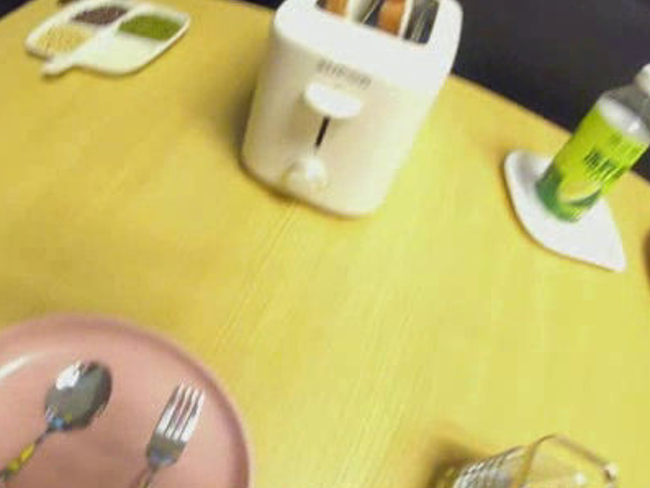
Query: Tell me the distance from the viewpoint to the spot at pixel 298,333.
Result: 37 cm.
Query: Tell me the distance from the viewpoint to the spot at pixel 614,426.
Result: 39 cm.
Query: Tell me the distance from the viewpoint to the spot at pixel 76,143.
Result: 44 cm.
